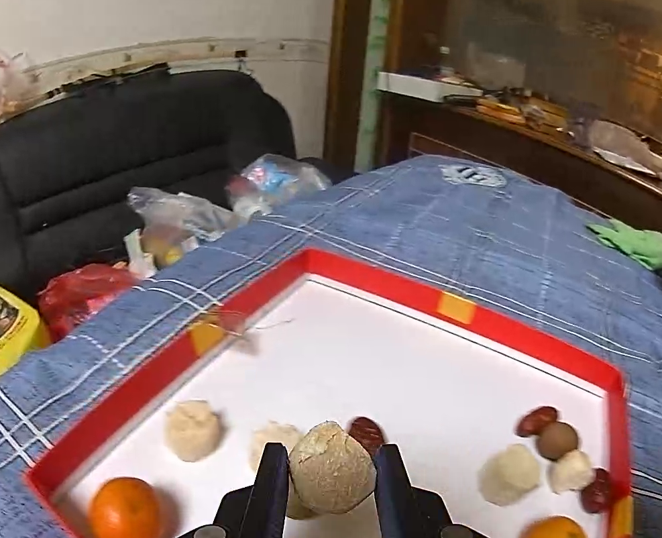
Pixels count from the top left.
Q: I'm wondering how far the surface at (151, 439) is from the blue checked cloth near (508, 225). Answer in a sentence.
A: A string stretched from the blue checked cloth near (508, 225) to the surface at (151, 439) would measure 47.6 cm.
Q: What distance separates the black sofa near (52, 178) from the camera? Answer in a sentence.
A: The camera depth at the black sofa near (52, 178) is 82.6 cm.
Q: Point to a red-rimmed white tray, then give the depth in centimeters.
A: (461, 307), 28.7 cm
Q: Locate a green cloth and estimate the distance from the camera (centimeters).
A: (630, 242), 52.0 cm
